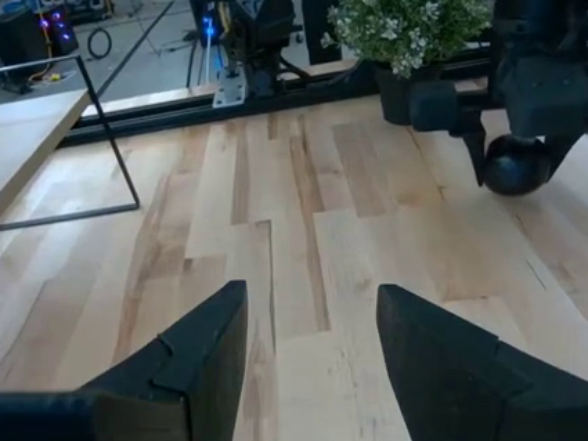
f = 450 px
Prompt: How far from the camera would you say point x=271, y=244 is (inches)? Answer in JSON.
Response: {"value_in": 17.2}

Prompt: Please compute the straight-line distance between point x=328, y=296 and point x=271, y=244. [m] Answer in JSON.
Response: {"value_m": 0.092}

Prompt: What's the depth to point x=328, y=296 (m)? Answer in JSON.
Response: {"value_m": 0.372}

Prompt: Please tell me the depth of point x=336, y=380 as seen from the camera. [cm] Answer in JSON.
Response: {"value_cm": 30.8}

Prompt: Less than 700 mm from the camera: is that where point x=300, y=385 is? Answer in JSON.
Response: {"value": true}

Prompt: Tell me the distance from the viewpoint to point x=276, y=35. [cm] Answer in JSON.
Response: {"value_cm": 62.2}

